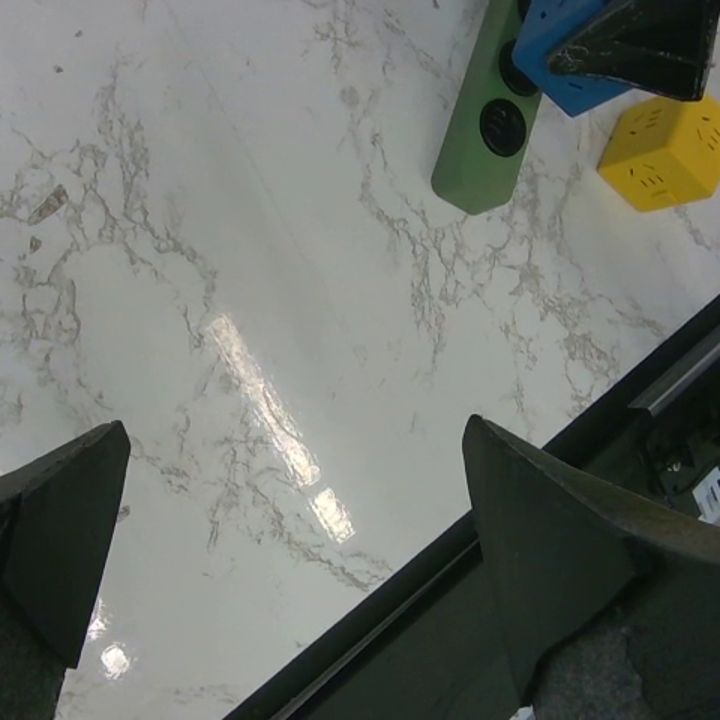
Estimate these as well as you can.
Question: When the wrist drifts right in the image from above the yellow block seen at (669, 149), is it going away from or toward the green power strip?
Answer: away from

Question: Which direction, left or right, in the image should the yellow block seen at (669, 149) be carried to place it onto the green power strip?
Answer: left

